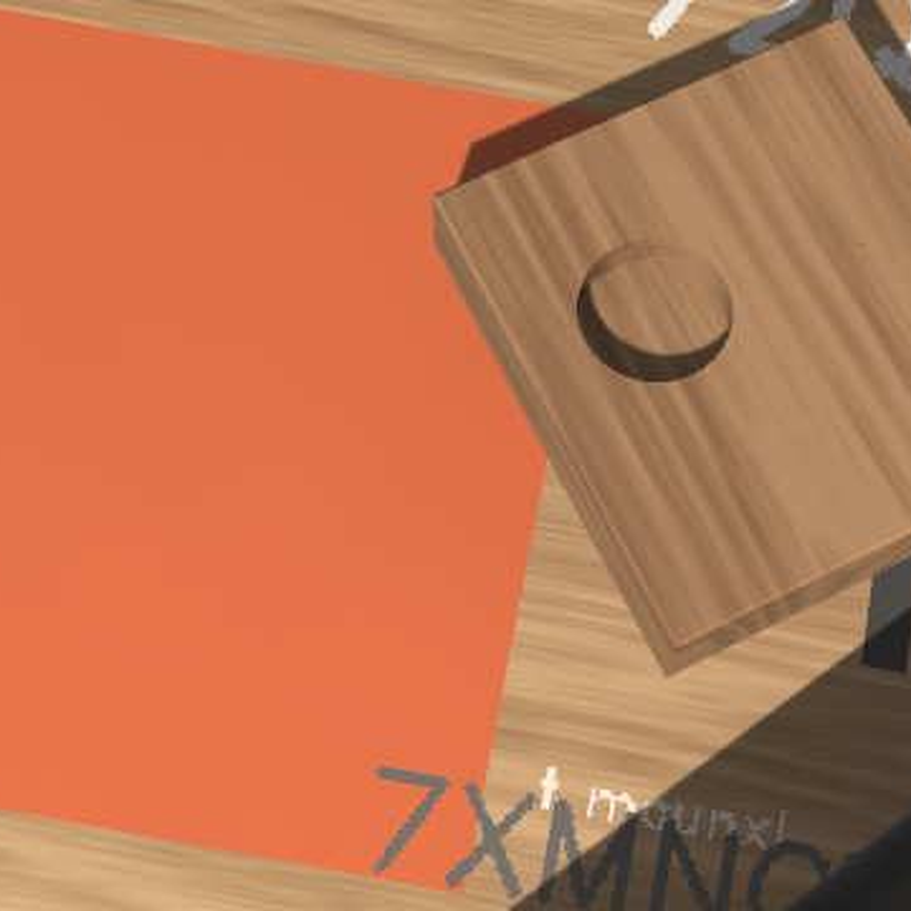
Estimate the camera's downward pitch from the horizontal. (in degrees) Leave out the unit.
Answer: 70
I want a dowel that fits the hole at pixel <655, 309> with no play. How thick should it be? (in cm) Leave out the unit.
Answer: 2
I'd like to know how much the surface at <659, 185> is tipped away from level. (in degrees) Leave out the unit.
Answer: 0
